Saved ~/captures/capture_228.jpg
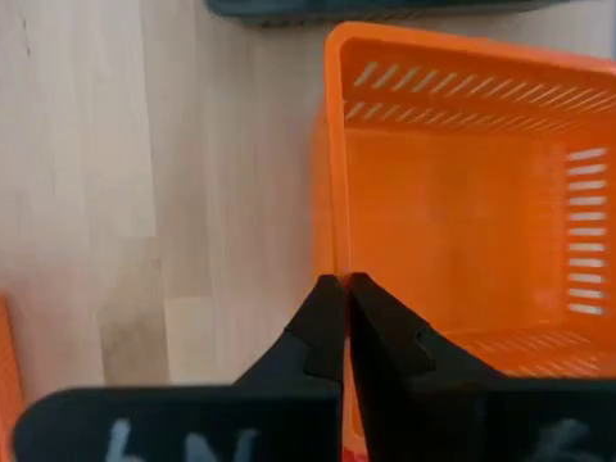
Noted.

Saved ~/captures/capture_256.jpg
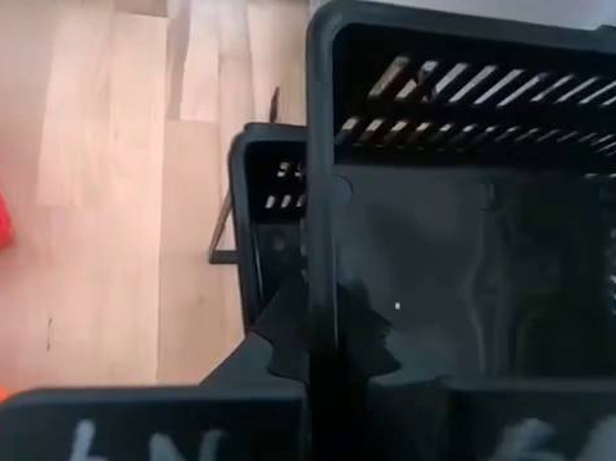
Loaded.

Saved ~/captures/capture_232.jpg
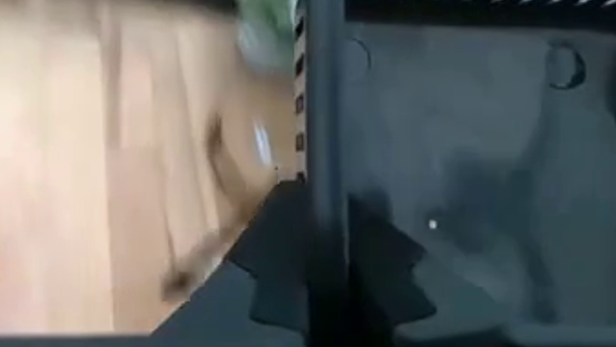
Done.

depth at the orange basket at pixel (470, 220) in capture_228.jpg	30cm
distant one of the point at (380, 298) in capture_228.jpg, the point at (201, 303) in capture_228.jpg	the point at (201, 303) in capture_228.jpg
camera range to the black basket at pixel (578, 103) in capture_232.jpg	17cm
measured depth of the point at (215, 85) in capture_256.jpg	37cm
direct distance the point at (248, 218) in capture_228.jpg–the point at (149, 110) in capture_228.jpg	10cm
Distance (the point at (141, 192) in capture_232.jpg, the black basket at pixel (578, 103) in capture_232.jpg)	37cm
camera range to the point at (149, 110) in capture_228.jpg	29cm
